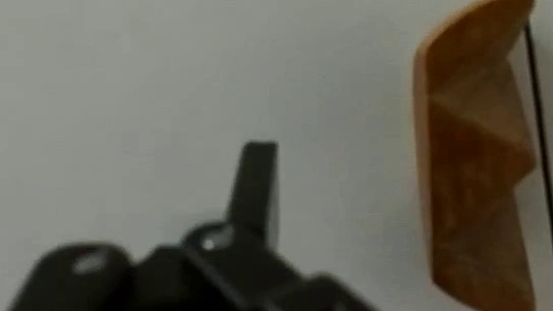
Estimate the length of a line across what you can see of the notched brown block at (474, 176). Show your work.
True span ~ 6.8 cm
Endpoints: (473, 4), (476, 310)
Apparent span = sqrt((476 - 473)**2 + (310 - 4)**2) = 306 px
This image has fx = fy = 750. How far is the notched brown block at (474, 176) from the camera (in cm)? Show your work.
Distance from the camera = focal length * true span / apparent span = 750 * 6.8 / 306 = 16.7 cm
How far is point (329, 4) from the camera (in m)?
0.174
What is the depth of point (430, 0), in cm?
17.3
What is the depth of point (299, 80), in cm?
17.9
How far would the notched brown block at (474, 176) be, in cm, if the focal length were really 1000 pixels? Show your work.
Distance from the camera = focal length * true span / apparent span = 1000 * 6.8 / 306 = 22.2 cm
